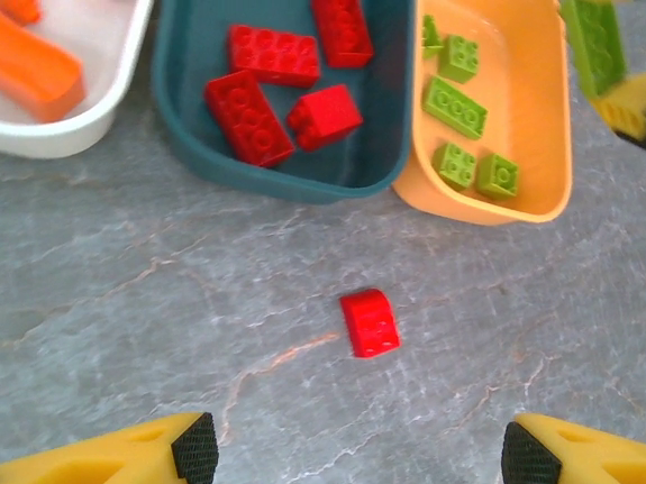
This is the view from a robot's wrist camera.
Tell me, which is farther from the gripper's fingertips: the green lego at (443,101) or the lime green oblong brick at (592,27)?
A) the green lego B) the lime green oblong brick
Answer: A
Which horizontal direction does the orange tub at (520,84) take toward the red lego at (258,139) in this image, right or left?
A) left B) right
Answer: A
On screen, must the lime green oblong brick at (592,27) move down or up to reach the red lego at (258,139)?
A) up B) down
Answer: B
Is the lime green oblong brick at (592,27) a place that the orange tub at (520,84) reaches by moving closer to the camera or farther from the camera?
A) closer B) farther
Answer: A
